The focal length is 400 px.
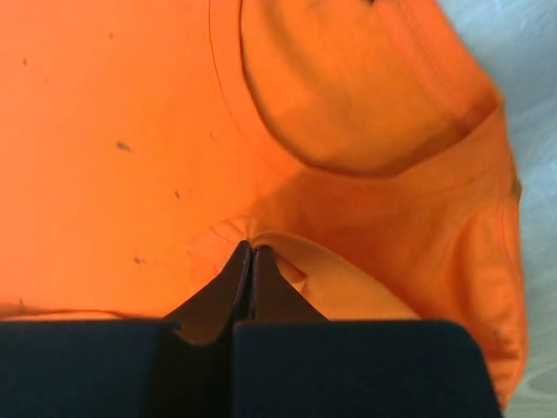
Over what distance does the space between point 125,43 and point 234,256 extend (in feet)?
0.542

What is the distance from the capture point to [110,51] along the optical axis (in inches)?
9.11

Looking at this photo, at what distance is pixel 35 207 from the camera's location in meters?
0.298

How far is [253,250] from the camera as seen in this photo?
13.7cm

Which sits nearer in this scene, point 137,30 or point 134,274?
point 137,30

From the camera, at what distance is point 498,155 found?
0.168 metres

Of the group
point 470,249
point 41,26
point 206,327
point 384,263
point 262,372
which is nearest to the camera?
point 262,372

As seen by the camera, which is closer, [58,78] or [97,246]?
[58,78]

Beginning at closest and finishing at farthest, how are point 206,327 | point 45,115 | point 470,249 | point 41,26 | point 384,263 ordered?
point 206,327
point 470,249
point 384,263
point 41,26
point 45,115

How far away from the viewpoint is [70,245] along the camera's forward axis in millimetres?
296

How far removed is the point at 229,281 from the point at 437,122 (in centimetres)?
12.8

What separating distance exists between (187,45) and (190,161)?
64 millimetres

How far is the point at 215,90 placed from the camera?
0.215 m

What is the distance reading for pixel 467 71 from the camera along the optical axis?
0.171m

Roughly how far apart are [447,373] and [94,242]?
0.962 feet

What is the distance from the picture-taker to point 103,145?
25.6 centimetres

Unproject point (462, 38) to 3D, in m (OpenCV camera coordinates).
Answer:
(0.078, -0.073, 0.170)

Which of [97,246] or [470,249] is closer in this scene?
[470,249]

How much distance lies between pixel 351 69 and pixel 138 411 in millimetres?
181

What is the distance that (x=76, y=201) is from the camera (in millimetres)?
280

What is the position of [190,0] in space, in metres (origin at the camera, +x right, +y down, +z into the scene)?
(-0.046, -0.108, 0.204)

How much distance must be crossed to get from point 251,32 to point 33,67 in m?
0.159

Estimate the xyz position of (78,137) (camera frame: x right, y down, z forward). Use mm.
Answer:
(-133, -47, 261)
